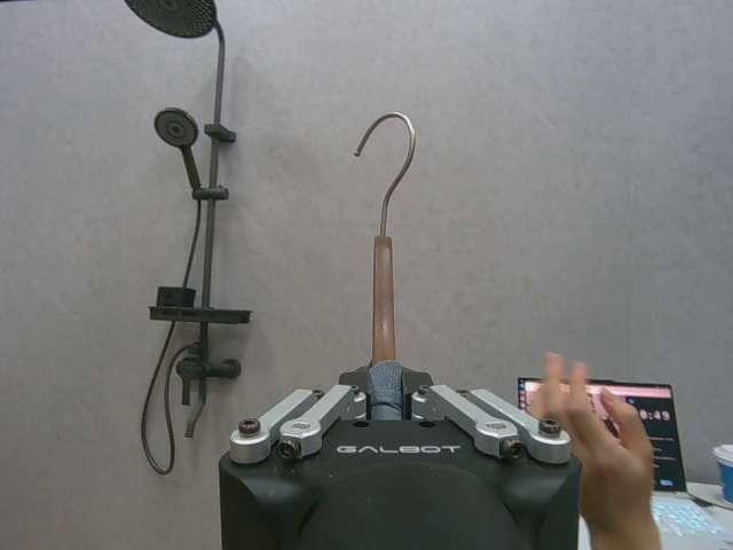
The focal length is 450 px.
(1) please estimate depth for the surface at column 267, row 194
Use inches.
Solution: around 54.1 in
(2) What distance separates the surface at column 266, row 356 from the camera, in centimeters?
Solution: around 134.5 cm
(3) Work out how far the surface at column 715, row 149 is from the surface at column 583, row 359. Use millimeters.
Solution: around 642 mm
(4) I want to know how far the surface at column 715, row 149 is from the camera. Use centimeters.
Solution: around 116.5 cm
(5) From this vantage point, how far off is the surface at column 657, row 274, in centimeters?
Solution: around 117.2 cm
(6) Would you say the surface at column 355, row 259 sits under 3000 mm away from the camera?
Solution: yes
